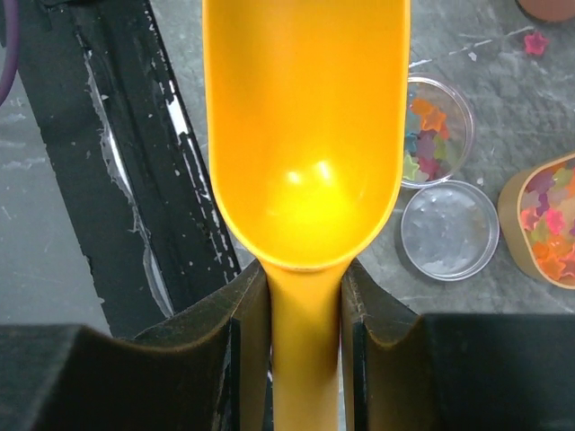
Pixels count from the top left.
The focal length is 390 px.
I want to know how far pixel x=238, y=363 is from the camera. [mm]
The depth is 80 mm.
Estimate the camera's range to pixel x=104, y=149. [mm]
I'd say 340 mm.
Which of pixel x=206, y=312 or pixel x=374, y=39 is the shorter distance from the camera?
Pixel x=206, y=312 is the nearer one.
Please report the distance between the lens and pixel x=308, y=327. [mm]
Around 127 mm.
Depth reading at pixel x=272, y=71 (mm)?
It's about 129 mm away.
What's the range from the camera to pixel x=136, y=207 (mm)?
Depth: 340 mm.
